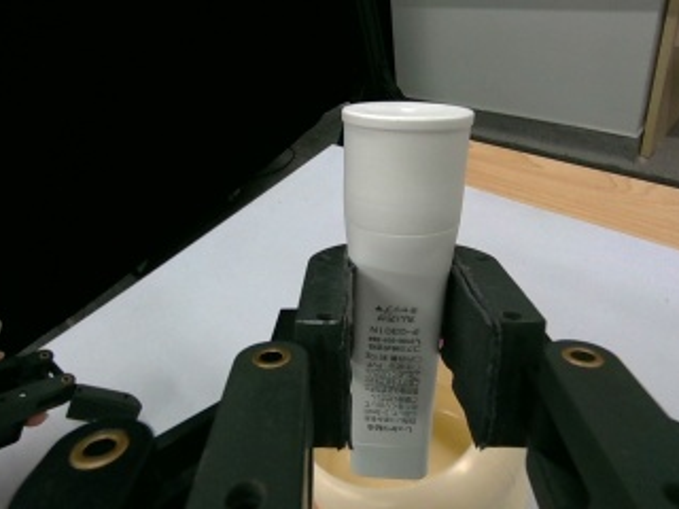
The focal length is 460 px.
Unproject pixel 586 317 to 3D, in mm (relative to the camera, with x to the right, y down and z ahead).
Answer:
(159, 40, 289)

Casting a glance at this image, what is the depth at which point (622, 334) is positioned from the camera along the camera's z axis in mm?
274

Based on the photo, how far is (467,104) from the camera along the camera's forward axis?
63.08 inches

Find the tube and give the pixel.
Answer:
[402,264]

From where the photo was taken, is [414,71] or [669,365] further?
[414,71]

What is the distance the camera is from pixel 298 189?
1.599ft

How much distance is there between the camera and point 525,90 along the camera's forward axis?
1.425 metres

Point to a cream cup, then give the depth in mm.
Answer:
[446, 476], 149 mm

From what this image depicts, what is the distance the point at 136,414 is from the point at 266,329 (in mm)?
103

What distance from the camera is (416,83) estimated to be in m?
1.698

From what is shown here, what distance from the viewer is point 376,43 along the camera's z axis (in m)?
1.355

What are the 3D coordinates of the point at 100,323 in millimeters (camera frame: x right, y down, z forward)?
(-208, 60, 410)

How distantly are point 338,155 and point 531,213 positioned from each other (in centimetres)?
22.7

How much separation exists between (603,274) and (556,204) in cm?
11.0

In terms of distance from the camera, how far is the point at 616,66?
121.0 centimetres

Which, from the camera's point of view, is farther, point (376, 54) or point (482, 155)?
point (376, 54)

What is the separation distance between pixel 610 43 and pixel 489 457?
1383 mm

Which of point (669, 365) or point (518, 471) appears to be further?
point (669, 365)

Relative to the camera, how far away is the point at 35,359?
0.288m
